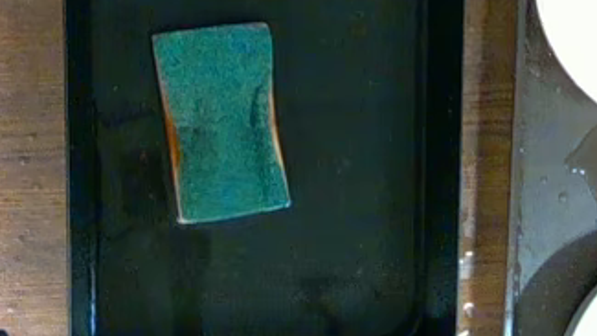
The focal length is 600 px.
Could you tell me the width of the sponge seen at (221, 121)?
2.1 inches.

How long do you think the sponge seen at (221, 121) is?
3.7 inches.

